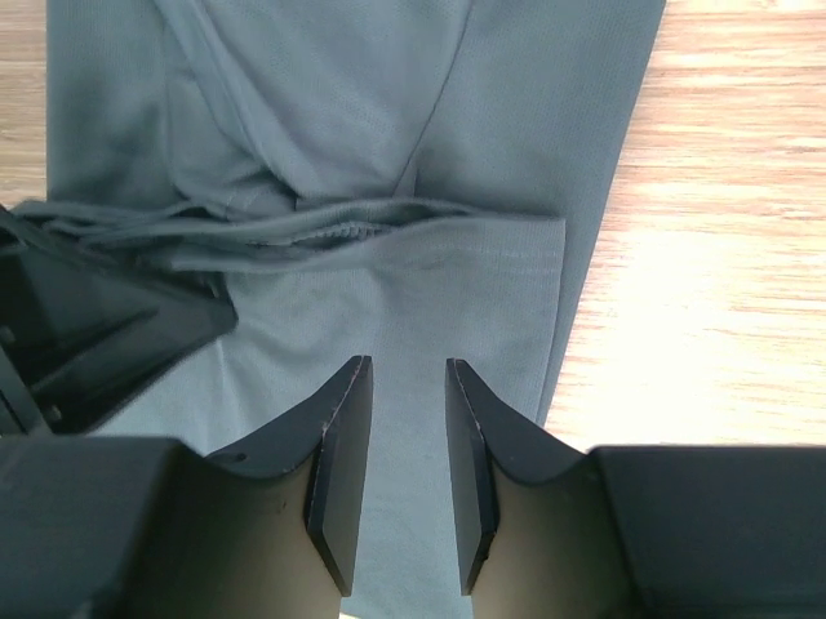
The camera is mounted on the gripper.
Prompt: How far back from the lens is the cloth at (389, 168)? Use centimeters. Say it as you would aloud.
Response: nineteen centimetres

